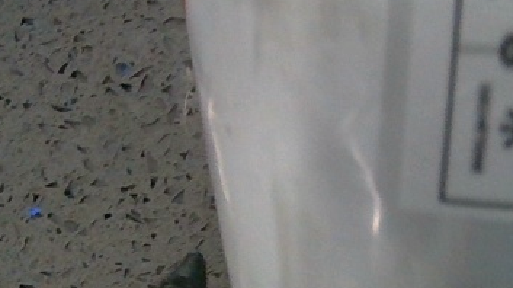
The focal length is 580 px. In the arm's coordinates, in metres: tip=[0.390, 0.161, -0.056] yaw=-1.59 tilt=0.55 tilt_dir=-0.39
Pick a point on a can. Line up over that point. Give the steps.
Can: at (407, 150)
Going straight down, the gripper lands at: (266, 238)
Gap right in the image ≈ -0.004 m
Gap up in the image ≈ 0.023 m
Image right, in the arm's axes = (cos(yaw), sin(yaw)) = (cos(-1.59), sin(-1.59)) = (-0.019, -1.000)
Image up, in the arm's axes = (-sin(yaw), cos(yaw)) = (1.000, -0.019)
Move = gap right * image right + gap up * image up = -0.004 * (-0.019, -1.000) + 0.023 * (1.000, -0.019) = (0.023, 0.004) m
New position = tip + move = (0.390, 0.161) + (0.023, 0.004) = (0.413, 0.165) m
Length of the move = sqrt(0.023^2 + 0.004^2) = 0.023 m
Lined up to begin with (within 0.02 m)? 0.023 >= 0.02, so no
